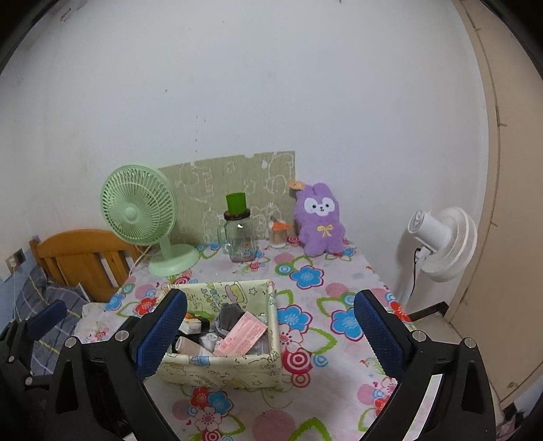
Toward the pink packet: does the purple plush rabbit go closer to the camera or farther from the camera?
closer
Given that the pale yellow-green fabric box near column 255, row 296 won't move, must the white floor fan near column 447, row 236 go left or right to reach it?
left
Given that the green desk fan near column 136, row 199 won't move, must the white floor fan near column 447, row 236 go left or right to reach it?
left
Is the purple plush rabbit too wide to fit between the fingers when they open to 6.8 centimeters? (yes/no)
Yes.
Moving the purple plush rabbit so it sits at the pale yellow-green fabric box near column 255, row 296: farther from the camera, or closer to the camera?
closer
The pink packet stays put; if you carried the white floor fan near column 447, row 236 there, would you move it right or left across the image?
left
